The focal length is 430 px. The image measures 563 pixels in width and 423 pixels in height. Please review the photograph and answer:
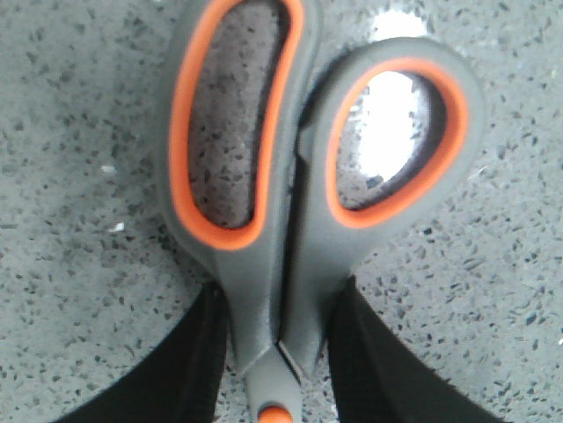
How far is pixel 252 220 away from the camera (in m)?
0.107

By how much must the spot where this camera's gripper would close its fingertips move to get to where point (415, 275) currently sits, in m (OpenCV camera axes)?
(0.038, -0.010, 0.007)

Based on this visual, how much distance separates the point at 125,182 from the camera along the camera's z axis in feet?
0.383

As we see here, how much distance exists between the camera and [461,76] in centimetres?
10.2

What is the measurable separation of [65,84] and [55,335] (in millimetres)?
71

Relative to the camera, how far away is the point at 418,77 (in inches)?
4.33

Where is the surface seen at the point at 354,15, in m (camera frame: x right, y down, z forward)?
(0.018, -0.044, 0.108)

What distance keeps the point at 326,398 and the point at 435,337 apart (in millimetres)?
37

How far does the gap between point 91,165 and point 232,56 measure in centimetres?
4.7

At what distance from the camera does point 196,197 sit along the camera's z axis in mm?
118

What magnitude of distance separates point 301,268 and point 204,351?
0.114 ft

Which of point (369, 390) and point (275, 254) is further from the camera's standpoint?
point (275, 254)

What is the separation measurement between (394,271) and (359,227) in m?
0.024

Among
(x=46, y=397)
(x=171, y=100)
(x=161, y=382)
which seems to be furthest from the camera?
(x=46, y=397)

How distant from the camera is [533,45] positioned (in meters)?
0.110

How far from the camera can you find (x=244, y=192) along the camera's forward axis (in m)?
0.118

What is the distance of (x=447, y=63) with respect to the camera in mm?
101

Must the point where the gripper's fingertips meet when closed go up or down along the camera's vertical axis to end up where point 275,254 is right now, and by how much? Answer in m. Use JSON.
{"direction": "up", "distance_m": 0.018}

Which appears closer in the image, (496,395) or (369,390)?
(369,390)

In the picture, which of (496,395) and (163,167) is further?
(496,395)

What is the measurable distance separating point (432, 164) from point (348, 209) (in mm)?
25

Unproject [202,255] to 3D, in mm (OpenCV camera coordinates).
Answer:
(-20, 15, 108)

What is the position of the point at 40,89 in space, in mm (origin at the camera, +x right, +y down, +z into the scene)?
(-61, -27, 111)

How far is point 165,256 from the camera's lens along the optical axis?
0.121 meters

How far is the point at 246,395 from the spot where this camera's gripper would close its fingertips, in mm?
24

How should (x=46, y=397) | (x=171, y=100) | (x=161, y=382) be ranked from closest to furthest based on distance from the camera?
(x=161, y=382)
(x=171, y=100)
(x=46, y=397)

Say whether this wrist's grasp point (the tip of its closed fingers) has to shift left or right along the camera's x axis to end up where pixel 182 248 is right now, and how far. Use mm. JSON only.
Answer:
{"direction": "left", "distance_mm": 27}
